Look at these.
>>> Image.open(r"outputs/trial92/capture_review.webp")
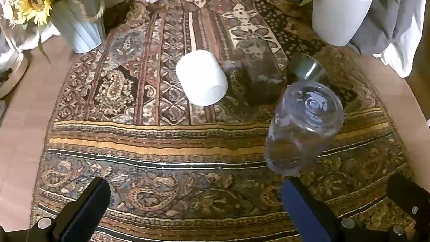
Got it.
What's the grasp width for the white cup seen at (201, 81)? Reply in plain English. The width of the white cup seen at (201, 81) is 6.3cm.
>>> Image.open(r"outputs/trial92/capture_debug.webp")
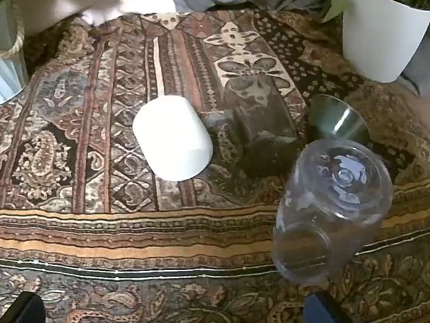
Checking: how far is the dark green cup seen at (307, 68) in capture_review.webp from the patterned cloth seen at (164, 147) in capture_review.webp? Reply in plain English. Straight-line distance, the dark green cup seen at (307, 68) in capture_review.webp to the patterned cloth seen at (164, 147) in capture_review.webp: 25.0cm.
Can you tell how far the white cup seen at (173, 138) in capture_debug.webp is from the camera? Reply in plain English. The estimated depth of the white cup seen at (173, 138) in capture_debug.webp from the camera is 28.1cm.
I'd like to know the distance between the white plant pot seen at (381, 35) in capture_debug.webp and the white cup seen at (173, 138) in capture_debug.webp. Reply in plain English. The direct distance between the white plant pot seen at (381, 35) in capture_debug.webp and the white cup seen at (173, 138) in capture_debug.webp works out to 34.1cm.
